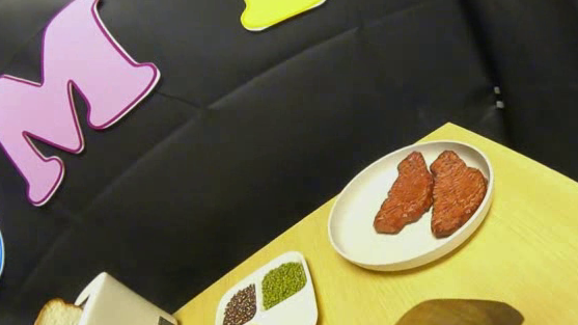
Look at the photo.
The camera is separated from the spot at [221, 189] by 60 cm.
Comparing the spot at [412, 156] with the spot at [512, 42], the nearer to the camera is the spot at [412, 156].
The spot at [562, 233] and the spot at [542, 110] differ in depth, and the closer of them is the spot at [562, 233].
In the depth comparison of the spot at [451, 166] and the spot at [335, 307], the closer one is the spot at [335, 307].
